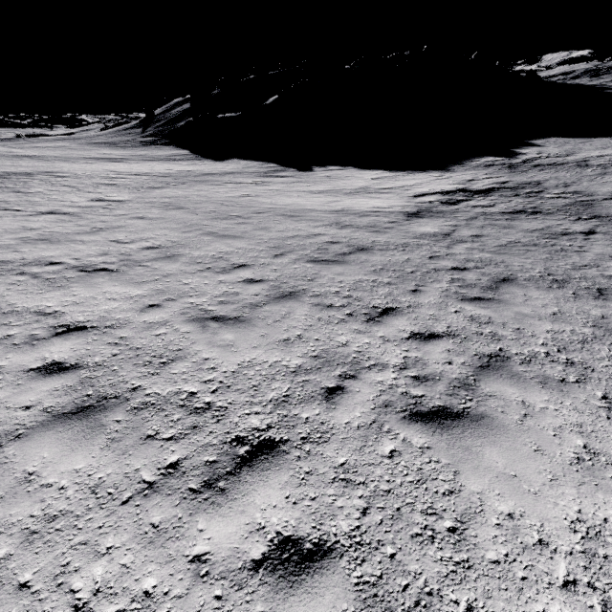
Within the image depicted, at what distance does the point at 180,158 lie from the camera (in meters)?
39.2

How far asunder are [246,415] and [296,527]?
55.7 inches

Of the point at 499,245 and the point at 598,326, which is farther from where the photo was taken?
the point at 499,245

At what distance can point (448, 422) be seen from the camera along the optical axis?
3910mm

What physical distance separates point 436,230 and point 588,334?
7.38 meters

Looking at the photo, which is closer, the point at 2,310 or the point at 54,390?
the point at 54,390

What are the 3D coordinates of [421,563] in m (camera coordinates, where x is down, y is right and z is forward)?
(2.12, 0.95, 2.52)

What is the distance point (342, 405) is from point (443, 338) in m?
2.74

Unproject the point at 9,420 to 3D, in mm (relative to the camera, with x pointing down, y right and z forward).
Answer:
(1324, -3440, 3545)

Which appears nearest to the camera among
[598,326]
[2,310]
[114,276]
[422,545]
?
[422,545]

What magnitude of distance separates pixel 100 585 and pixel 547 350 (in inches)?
267

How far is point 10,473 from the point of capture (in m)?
2.98

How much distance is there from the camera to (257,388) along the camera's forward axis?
424cm

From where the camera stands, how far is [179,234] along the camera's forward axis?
35.3 feet

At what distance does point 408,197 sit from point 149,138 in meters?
54.5

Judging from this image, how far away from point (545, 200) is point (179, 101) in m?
88.0

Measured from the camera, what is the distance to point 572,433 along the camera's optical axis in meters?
3.87

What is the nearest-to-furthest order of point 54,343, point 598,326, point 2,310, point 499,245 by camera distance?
1. point 54,343
2. point 2,310
3. point 598,326
4. point 499,245

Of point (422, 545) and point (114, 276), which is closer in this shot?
point (422, 545)

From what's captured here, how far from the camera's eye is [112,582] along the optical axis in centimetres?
229

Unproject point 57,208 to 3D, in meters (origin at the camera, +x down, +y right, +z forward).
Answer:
(-4.30, -10.99, 13.55)

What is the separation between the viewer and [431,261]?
9250 mm

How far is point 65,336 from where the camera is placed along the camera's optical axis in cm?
508
